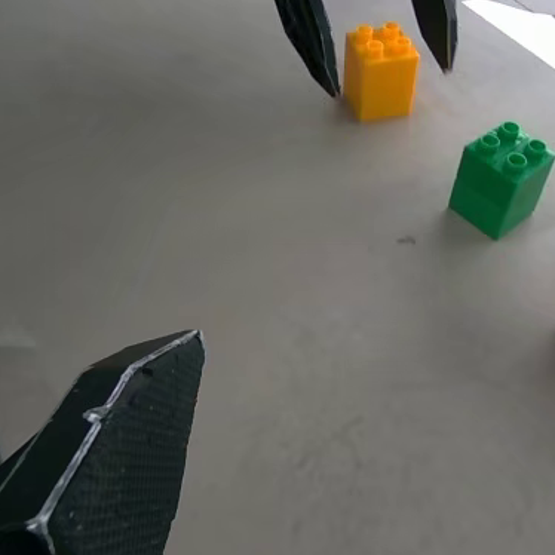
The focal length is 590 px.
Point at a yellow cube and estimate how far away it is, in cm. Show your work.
Pixel: (383, 60)
Opposite edges: (378, 117), (384, 24)
Size in pixels = √((384 − 378)² + (117 − 24)²) = 93 px
True size ≈ 4.8 cm
Distance = focal length × true size ÷ size in pixels = 590 × 4.8 ÷ 93 = 30.5 cm
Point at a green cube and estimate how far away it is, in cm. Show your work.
Pixel: (505, 166)
Opposite edges: (470, 221), (527, 136)
Size in pixels = √((527 − 470)² + (221 − 136)²) = 102 px
True size ≈ 4.5 cm
Distance = focal length × true size ÷ size in pixels = 590 × 4.5 ÷ 102 = 26.0 cm
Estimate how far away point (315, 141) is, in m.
0.303
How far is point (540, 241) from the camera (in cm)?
27.1
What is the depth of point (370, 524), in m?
0.186
